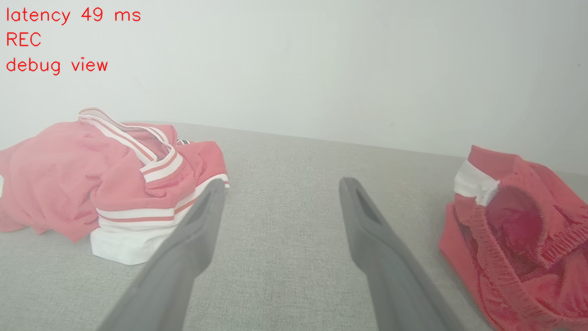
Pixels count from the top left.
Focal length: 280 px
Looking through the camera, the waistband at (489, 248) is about 22 centimetres away.
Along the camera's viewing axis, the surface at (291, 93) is 65 centimetres out.
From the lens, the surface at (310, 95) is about 65 centimetres away.
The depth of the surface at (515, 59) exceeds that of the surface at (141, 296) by 56 centimetres.
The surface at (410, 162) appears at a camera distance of 45 centimetres.
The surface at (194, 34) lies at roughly 59 centimetres from the camera.
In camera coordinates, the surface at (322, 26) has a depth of 59 centimetres.
